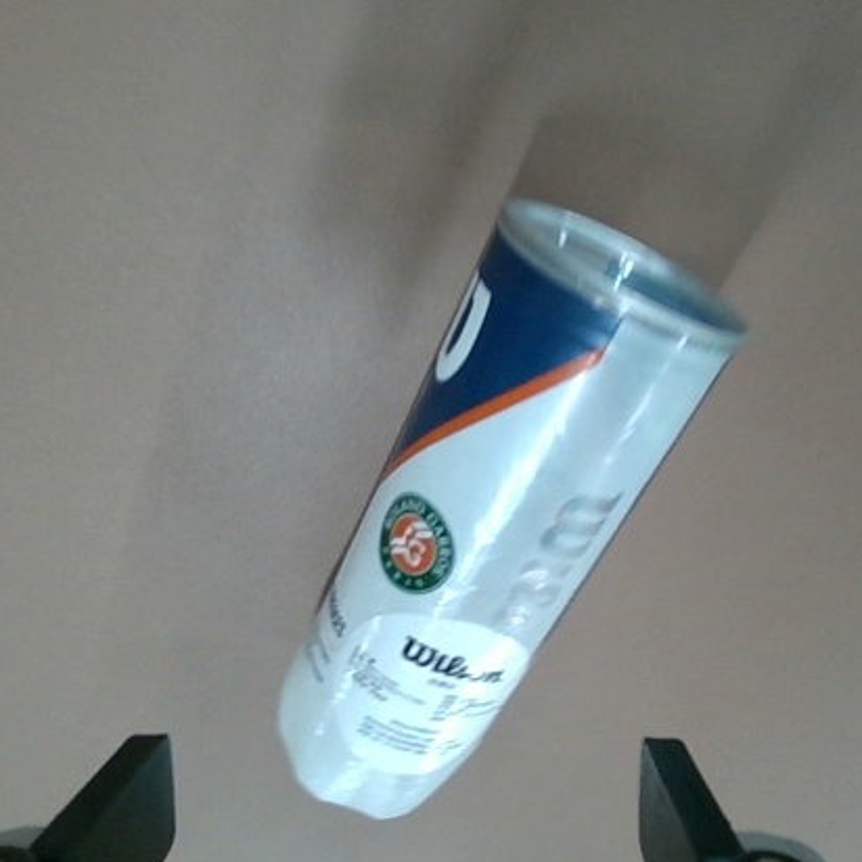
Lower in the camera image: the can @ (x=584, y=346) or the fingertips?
The fingertips
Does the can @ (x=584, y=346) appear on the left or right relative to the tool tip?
Right
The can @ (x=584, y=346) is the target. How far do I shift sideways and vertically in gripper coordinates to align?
Right by 41 millimeters; up by 92 millimeters
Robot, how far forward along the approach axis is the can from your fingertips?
Approximately 43 millimeters
